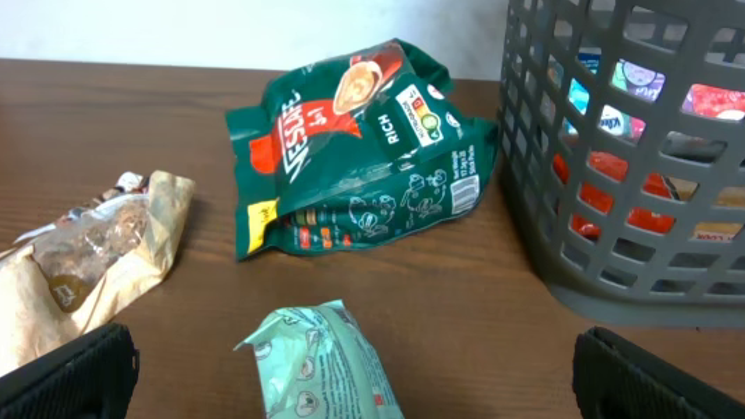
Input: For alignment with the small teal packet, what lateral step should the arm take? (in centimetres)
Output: left: 1.0
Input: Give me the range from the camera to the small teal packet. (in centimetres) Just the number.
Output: 20.1
